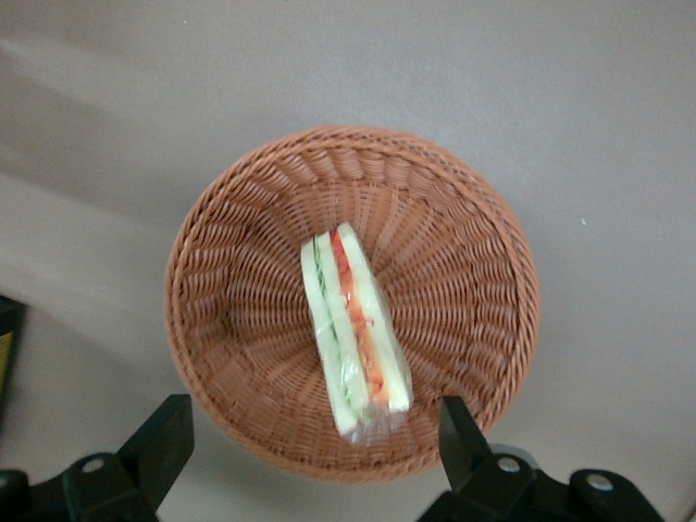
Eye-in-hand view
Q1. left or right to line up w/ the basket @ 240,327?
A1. Left.

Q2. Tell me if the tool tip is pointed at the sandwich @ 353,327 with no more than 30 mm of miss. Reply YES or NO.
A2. YES.

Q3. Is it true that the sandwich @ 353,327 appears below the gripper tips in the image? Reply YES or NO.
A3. NO.

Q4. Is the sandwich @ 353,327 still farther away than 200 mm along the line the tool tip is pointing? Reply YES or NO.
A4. NO.

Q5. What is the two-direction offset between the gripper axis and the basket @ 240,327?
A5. Left: 86 mm / down: 38 mm.

